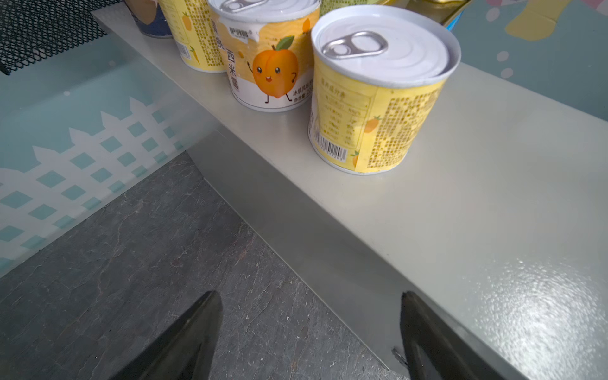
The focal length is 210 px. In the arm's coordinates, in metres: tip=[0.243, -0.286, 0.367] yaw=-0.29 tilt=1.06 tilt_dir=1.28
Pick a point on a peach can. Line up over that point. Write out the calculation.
Peach can: pixel (269, 66)
Where the gripper would land: (304, 328)
Error right in the picture ~ -0.024 m
Error up in the picture ~ 0.130 m
Picture right, in the arm's axes = (cos(yaw), sin(yaw)) = (cos(-0.29), sin(-0.29)) = (0.958, -0.286)
Picture up, in the arm's axes = (-sin(yaw), cos(yaw)) = (0.286, 0.958)
Move = error right * picture right + error up * picture up = -0.024 * (0.958, -0.286) + 0.130 * (0.286, 0.958) = (0.014, 0.131) m
Goal = tip + move = (0.243, -0.286) + (0.014, 0.131) = (0.257, -0.155) m
Length of the move = sqrt(0.014**2 + 0.131**2) = 0.132 m
Lined up to begin with (within 0.02 m)? 0.132 >= 0.02, so no
